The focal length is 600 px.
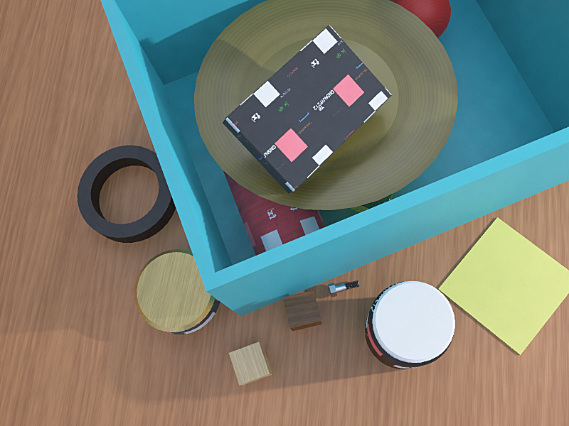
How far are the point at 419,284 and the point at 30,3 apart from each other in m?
0.602

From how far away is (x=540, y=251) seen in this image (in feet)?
2.024

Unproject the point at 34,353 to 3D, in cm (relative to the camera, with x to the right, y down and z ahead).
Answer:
(-26.5, 14.9, 63.5)

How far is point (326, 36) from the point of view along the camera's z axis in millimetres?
532

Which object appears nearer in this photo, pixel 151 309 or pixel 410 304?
pixel 410 304

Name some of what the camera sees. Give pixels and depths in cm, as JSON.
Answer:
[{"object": "block", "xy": [302, 310], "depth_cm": 59.2}, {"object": "jar", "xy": [410, 325], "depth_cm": 50.4}, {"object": "plate", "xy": [378, 141], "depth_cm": 55.7}]

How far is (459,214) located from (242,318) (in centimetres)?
24.4

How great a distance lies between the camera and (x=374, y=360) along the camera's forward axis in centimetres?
60.3

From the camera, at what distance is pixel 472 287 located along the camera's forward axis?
61.3 centimetres

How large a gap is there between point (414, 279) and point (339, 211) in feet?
0.347

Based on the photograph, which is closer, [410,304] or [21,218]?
[410,304]

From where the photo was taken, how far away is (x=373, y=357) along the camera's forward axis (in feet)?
1.982

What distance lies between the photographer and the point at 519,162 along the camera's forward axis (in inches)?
18.58

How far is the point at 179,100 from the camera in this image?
0.701 meters

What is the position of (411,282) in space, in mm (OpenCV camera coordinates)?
(109, 60, 514)

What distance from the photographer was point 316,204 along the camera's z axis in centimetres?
52.4

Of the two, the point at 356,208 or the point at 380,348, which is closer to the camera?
the point at 380,348

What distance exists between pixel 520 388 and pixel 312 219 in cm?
26.2
